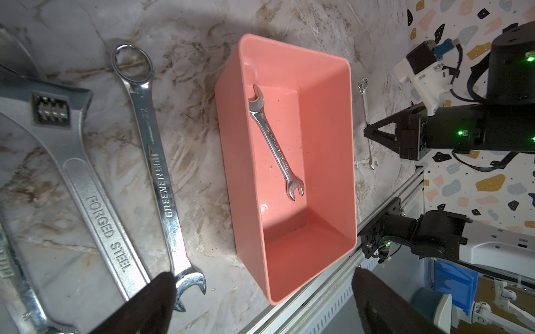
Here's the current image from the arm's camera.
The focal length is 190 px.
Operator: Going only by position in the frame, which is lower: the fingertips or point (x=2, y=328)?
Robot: Point (x=2, y=328)
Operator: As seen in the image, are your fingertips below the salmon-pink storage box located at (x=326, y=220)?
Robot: Yes
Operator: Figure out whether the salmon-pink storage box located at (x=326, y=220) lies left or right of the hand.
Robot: Right
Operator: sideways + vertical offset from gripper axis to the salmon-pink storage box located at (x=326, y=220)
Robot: 9.8 centimeters right; 10.7 centimeters down
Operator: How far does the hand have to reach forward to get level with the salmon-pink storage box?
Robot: 16.8 centimeters
